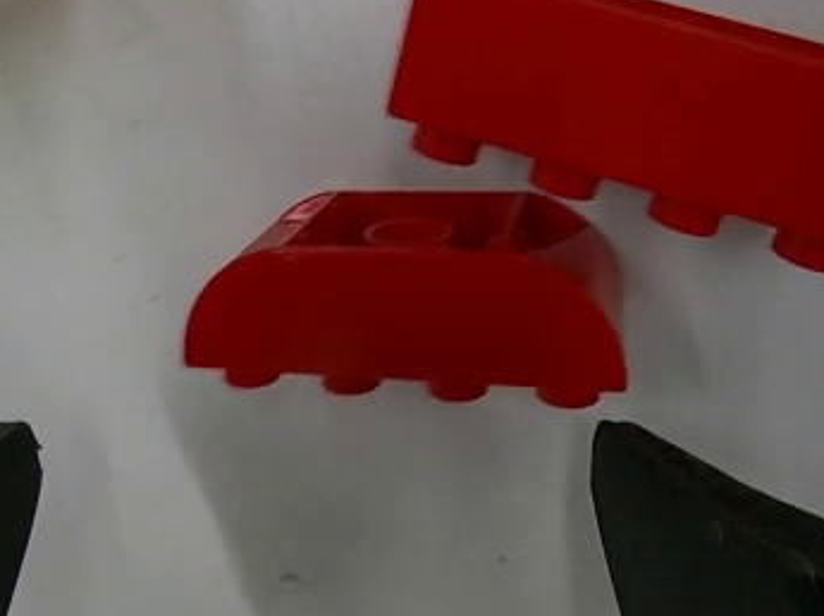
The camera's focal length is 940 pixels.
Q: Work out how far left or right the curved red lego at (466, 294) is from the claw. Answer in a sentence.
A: The lateral offset of the curved red lego at (466, 294) from the gripper fingertips is 2 cm to the right.
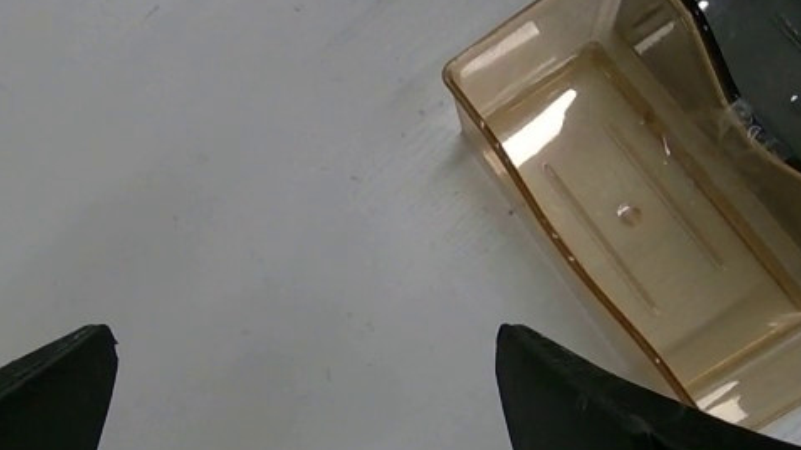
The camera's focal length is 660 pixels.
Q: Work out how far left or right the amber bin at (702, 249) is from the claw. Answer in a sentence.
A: The lateral offset of the amber bin at (702, 249) from the gripper fingertips is 16 cm to the right.
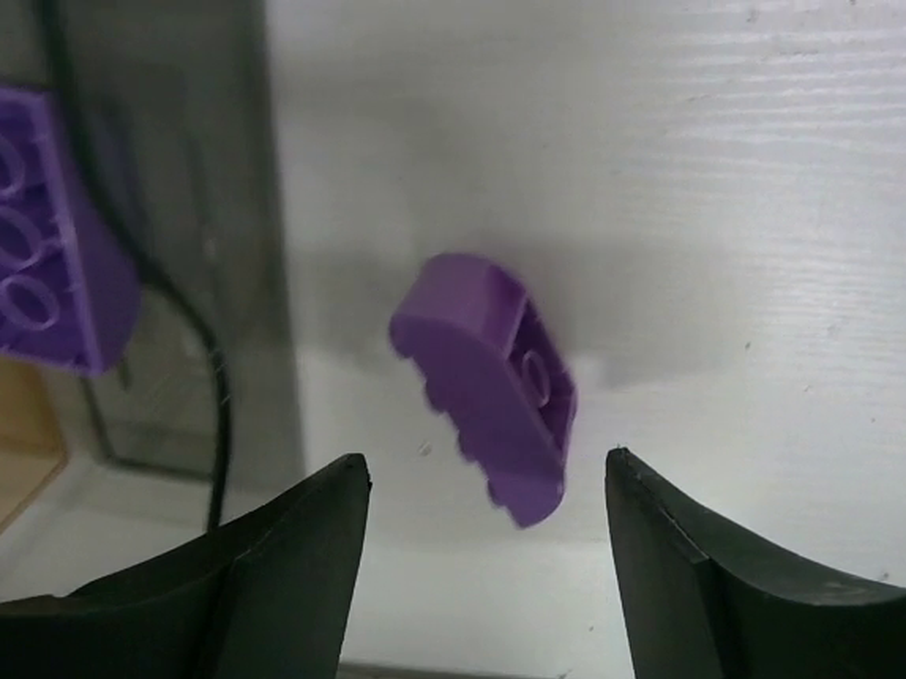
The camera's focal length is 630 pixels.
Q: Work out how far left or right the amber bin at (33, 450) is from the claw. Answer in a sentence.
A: The lateral offset of the amber bin at (33, 450) from the gripper fingertips is 15 cm to the left.
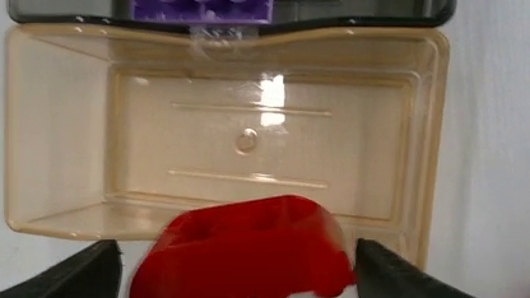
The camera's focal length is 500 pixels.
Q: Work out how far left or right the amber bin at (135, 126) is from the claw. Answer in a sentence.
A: The lateral offset of the amber bin at (135, 126) from the gripper fingertips is 5 cm to the left.
